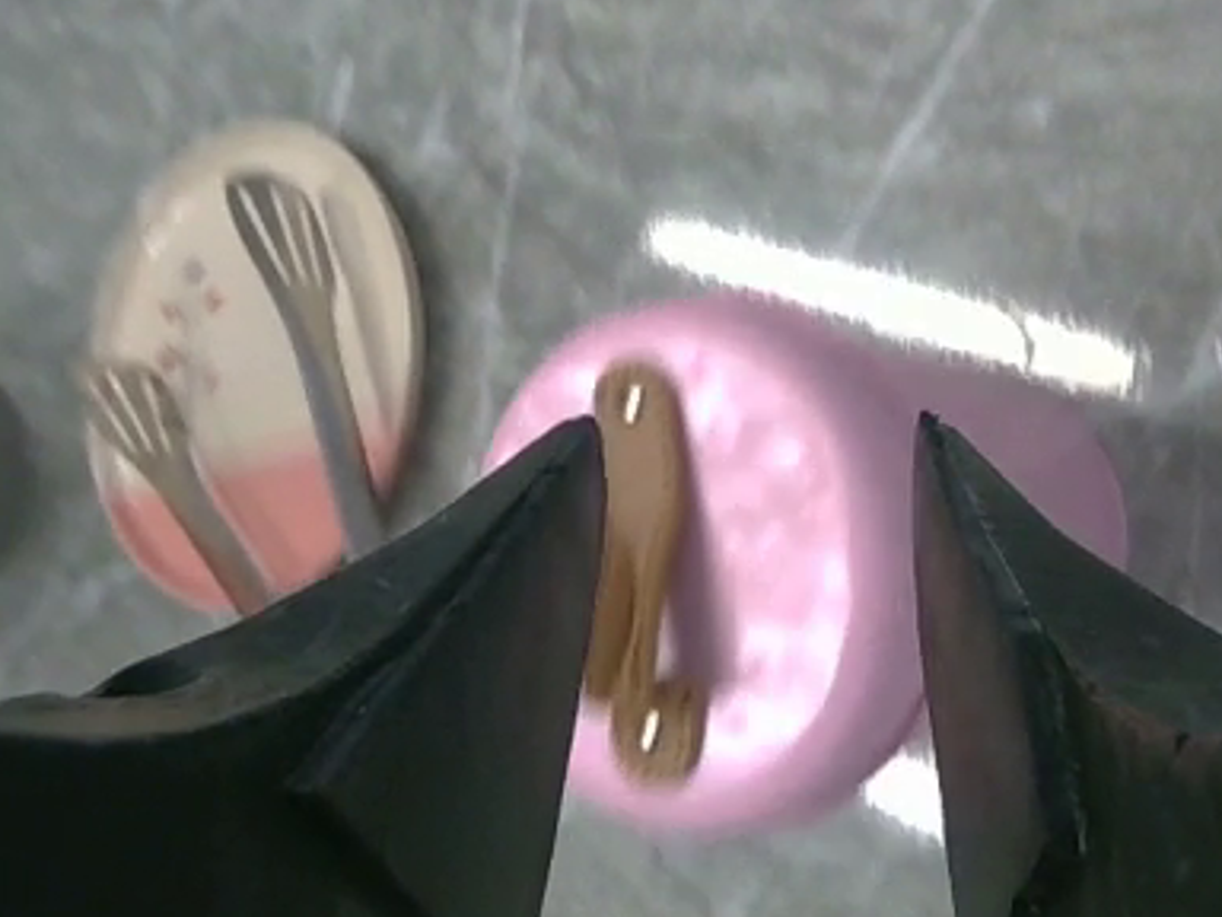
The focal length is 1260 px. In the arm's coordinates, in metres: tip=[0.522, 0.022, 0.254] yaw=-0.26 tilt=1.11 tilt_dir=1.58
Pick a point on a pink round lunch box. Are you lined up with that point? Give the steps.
Pink round lunch box: pixel (806, 555)
Spot straight below the gripper: (1177, 481)
Offset right in the image ≈ -0.032 m
Offset up in the image ≈ -0.016 m
Image right, in the arm's axes = (cos(yaw), sin(yaw)) = (cos(-0.26), sin(-0.26)) = (0.966, -0.257)
Image up, in the arm's axes = (-sin(yaw), cos(yaw)) = (0.257, 0.966)
Move = offset right × image right + offset up × image up = -0.032 × (0.966, -0.257) + (-0.016) × (0.257, 0.966) = (-0.035, -0.007) m
Target = tip + move = (0.522, 0.022) + (-0.035, -0.007) = (0.487, 0.015) m
Distance to move = √((-0.035)² + (-0.007)²) = 0.036 m
Lined up (within 0.02 m)? 0.036 ≥ 0.02, so no
